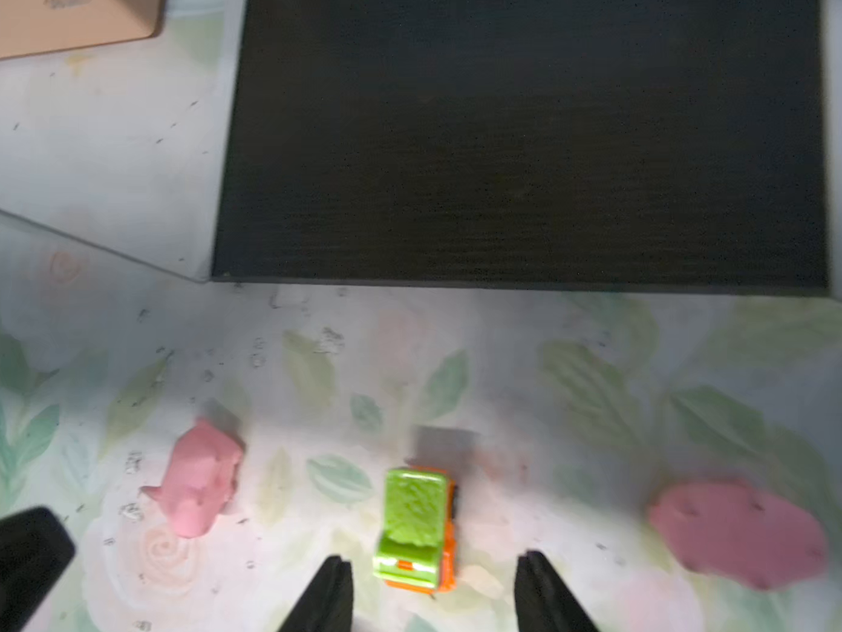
**Going sideways from the right border of the picture to the pink pig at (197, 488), would the path cross the green toy truck's horizontal position?
a: no b: yes**
b

**To list the pink pig ahead of the green toy truck when naming things across the image from one edge to the other, which edge, left or right, do you begin at?
a: right b: left**
b

